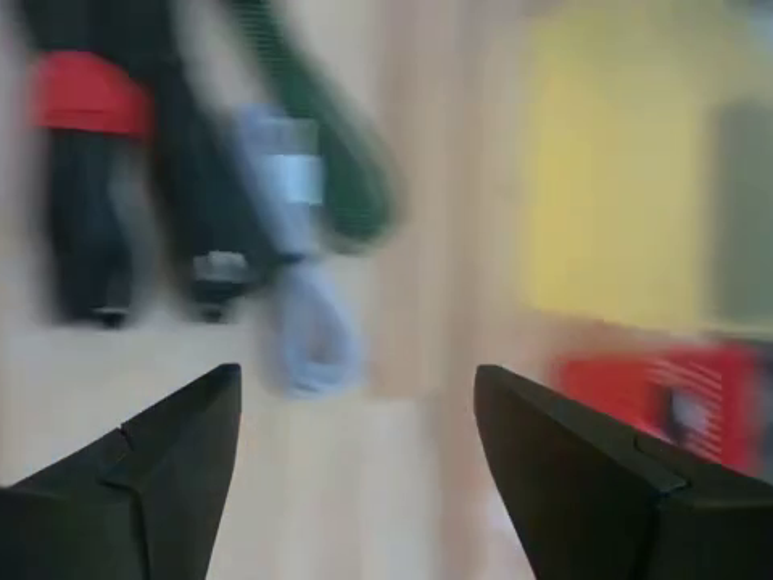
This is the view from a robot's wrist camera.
In the eye-in-hand camera, the up/down gap between the gripper's aim and the red strap is 5.5 cm up.
Seen from the camera, the red strap lies at a depth of 14.1 cm.
For alignment with the red strap, the direction of travel is left.
